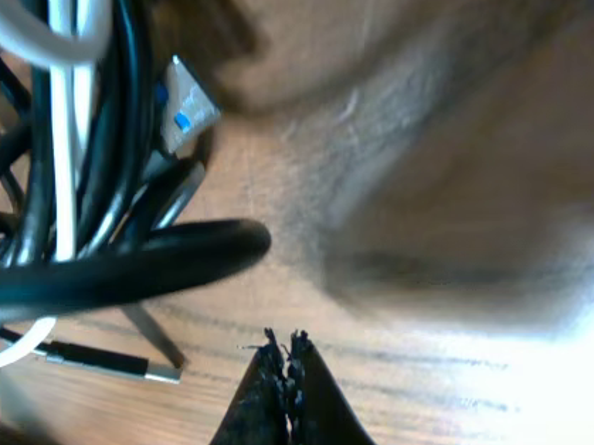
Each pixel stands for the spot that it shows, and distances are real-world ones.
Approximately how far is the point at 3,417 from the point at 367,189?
1.434ft

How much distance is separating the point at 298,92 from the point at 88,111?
0.037 m

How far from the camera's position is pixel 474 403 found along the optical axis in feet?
0.328

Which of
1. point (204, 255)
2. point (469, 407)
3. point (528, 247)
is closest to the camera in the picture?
point (204, 255)

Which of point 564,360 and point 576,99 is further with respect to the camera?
point 564,360

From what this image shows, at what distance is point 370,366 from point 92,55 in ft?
0.289

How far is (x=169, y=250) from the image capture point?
0.055 m

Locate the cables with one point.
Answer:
(33, 210)

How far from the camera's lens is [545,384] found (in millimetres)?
89

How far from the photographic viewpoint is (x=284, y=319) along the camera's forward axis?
0.119 meters

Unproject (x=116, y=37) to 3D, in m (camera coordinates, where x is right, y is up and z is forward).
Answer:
(-0.030, 0.031, 0.074)

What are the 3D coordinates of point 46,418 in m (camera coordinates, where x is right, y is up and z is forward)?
(-0.171, -0.134, 0.302)

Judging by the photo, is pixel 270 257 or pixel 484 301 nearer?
pixel 484 301

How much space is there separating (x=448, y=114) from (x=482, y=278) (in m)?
0.031

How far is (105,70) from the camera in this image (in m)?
0.074

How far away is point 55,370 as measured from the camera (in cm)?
24.1

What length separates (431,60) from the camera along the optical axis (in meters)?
0.071

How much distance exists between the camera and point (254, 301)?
0.122 m
